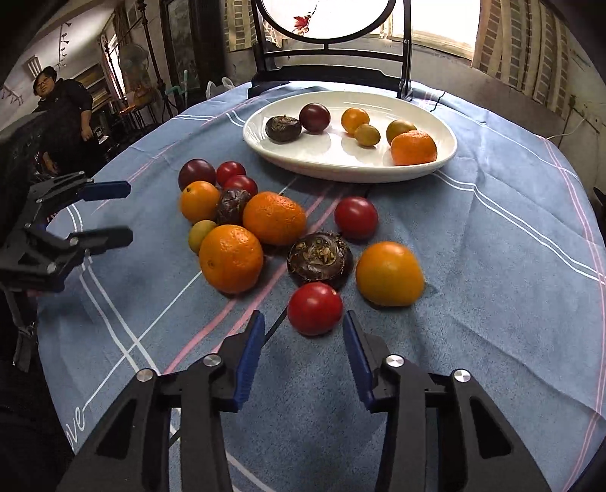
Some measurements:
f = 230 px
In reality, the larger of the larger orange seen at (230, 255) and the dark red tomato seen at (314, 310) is the larger orange.
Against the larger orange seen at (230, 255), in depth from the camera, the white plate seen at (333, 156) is farther.
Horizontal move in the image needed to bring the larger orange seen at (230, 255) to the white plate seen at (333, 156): right.
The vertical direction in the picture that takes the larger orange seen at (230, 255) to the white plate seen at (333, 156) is up.
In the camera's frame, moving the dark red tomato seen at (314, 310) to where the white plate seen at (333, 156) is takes 1.0 in right, 5.3 in up and 4.5 in forward.
